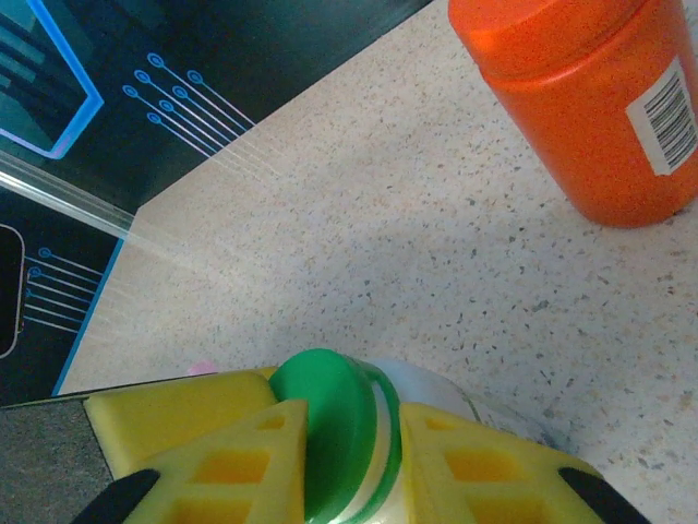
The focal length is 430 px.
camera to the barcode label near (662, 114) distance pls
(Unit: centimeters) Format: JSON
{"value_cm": 12.4}
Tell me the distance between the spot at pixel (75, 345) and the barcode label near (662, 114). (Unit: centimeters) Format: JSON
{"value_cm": 84.1}
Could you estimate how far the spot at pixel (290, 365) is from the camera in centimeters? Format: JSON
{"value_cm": 10.9}
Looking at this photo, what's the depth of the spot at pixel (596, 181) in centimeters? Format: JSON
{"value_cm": 14.8}
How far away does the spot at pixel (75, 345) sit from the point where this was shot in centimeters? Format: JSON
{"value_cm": 72.3}
